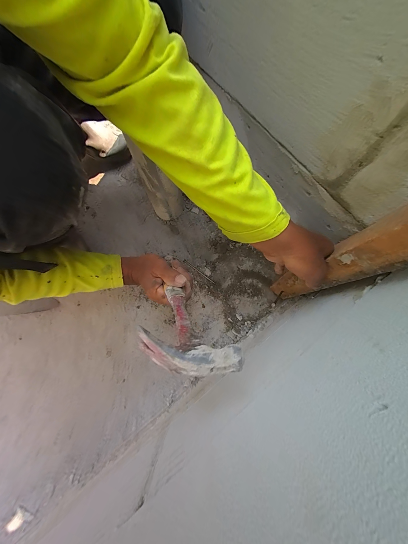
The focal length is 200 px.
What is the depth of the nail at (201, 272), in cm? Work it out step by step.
Endpoints: (183, 260), (215, 284)
Actual size ~ 9.9 cm
Size in pixels = sqrt((215 - 183)**2 + (284 - 260)**2) = 40 px
Distance from the camera = focal length * actual size / size in pixels = 200 * 9.9 / 40 = 49.5 cm
